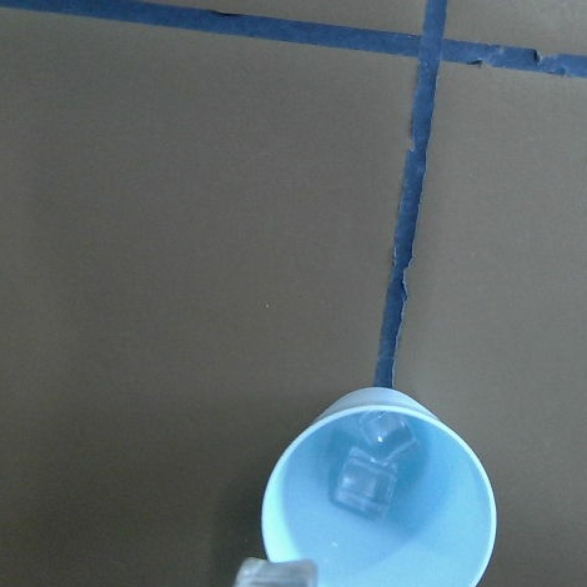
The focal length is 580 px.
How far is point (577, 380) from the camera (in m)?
0.268
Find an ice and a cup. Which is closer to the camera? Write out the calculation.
Ice: at (264, 580), depth ~ 15.3 cm
Cup: at (380, 496), depth ~ 26.3 cm
Comparison: 15.3 < 26.3
Answer: ice
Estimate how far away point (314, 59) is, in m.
0.263
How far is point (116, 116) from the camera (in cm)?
26.6
